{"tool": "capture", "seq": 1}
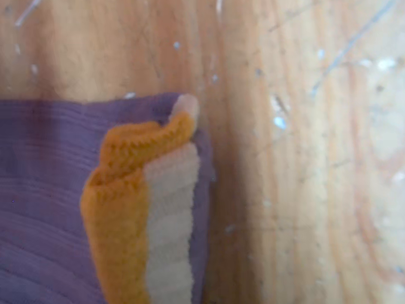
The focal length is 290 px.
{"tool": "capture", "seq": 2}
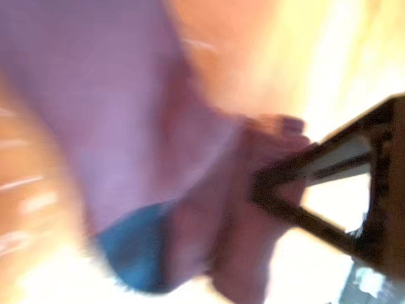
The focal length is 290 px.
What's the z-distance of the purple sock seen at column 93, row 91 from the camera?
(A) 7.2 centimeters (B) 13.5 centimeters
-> B
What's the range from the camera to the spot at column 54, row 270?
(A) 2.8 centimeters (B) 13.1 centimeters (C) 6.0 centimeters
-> B
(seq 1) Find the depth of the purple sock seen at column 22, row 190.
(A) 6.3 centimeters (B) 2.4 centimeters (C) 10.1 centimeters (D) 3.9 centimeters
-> C
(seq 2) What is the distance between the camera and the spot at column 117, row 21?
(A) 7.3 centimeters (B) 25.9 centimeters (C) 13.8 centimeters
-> C
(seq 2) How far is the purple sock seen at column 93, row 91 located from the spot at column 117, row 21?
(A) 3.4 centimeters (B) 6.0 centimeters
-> A
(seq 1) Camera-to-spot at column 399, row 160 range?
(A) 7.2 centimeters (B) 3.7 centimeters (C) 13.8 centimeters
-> A
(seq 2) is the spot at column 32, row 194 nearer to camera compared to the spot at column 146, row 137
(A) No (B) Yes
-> B
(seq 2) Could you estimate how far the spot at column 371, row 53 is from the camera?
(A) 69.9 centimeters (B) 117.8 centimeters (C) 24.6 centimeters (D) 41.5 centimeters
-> C
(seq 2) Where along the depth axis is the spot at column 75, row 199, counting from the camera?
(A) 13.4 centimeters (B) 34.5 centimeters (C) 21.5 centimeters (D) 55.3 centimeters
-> A
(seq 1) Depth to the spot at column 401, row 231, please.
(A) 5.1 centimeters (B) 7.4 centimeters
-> B
